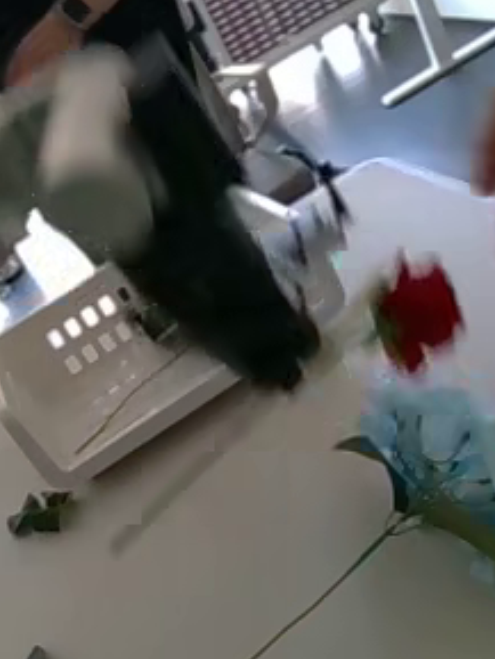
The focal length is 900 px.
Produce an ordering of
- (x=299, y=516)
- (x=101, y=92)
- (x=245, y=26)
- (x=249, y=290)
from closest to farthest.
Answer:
1. (x=101, y=92)
2. (x=249, y=290)
3. (x=299, y=516)
4. (x=245, y=26)

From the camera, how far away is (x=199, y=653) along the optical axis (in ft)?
2.138

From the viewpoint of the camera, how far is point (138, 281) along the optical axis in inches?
23.40

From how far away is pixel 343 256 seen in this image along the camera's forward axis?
43.21 inches

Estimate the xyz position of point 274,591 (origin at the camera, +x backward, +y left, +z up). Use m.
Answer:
(-0.670, -0.021, -0.202)

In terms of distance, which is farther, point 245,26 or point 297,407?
point 245,26

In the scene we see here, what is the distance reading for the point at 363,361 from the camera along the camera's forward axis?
0.888 meters

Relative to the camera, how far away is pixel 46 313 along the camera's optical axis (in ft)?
3.646

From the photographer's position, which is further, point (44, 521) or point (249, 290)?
point (44, 521)

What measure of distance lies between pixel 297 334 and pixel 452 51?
3580 millimetres

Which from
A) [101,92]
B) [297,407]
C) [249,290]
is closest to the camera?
[101,92]

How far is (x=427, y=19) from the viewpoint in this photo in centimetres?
386.1

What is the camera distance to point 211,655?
643 mm

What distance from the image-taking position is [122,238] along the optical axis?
53.2cm

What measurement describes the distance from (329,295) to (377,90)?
3.361m

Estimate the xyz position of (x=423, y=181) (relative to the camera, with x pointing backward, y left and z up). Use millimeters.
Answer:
(-1176, -223, 184)

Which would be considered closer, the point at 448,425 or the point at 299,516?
the point at 448,425

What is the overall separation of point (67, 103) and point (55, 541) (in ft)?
1.583

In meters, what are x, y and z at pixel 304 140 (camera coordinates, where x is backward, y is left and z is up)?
(-4.032, -0.245, 0.804)

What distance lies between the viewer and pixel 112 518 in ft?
2.803

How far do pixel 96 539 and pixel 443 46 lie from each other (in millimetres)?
3461

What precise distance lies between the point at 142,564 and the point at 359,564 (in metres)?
0.216

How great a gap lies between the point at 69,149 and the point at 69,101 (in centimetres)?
4.9
